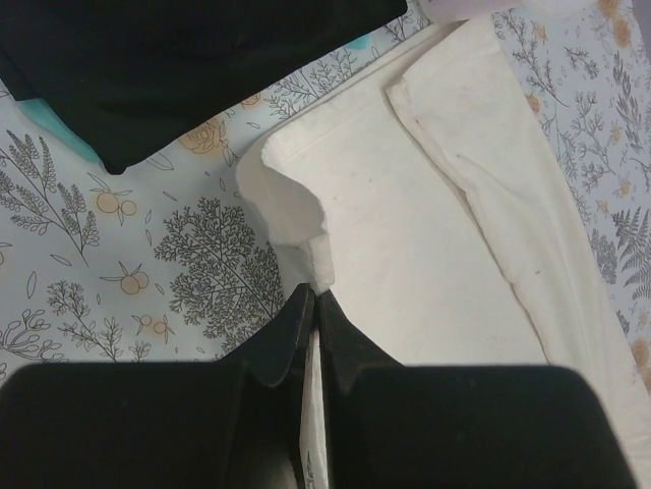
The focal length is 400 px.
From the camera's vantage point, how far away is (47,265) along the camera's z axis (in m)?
0.209

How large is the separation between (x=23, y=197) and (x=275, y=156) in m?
0.137

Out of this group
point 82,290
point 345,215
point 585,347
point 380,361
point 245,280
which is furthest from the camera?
point 585,347

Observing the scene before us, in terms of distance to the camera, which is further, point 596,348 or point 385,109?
point 596,348

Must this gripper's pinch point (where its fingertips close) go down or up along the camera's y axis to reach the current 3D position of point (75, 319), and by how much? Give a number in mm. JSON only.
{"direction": "down", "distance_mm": 21}

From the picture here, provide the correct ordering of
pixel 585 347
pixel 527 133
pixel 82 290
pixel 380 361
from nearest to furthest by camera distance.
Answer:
1. pixel 380 361
2. pixel 82 290
3. pixel 527 133
4. pixel 585 347

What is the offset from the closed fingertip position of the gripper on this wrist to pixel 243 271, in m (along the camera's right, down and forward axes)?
(-0.045, -0.003, 0.104)

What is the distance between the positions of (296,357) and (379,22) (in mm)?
256

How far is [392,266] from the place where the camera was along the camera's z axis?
0.985 feet

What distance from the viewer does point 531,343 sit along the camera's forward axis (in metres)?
0.372

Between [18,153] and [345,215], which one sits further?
[345,215]

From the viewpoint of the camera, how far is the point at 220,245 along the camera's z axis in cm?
24.7

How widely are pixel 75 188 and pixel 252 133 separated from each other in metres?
0.106

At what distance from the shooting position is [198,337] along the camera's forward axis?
24.4cm

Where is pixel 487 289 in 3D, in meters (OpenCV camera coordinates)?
(0.147, 0.036, 0.344)

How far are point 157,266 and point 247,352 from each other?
0.168 meters

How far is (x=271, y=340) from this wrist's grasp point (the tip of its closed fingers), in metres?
0.059

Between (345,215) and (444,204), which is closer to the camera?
(345,215)

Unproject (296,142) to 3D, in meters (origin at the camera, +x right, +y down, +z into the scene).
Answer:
(-0.014, -0.070, 0.263)

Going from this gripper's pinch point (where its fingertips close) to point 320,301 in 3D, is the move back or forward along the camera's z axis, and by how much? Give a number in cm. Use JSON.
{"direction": "back", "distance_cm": 2.4}

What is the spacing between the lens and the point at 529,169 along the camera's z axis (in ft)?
1.172

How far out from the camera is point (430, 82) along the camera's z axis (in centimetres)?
30.6

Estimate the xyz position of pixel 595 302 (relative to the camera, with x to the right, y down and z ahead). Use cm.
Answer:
(28.8, 5.6, 40.9)

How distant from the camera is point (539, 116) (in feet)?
1.192

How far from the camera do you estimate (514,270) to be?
0.353 meters

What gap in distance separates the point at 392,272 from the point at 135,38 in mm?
218
